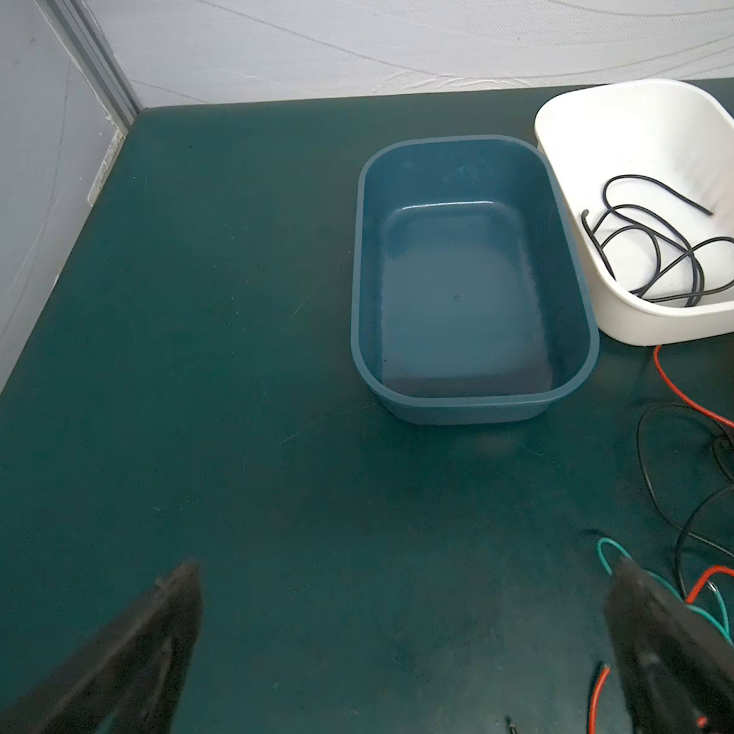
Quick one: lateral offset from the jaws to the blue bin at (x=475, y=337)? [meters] Best guess: 0.067 meters to the right.
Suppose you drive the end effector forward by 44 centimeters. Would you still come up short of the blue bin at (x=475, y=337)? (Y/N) N.
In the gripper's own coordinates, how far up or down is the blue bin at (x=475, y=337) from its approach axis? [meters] It's 0.055 meters down in the gripper's frame.
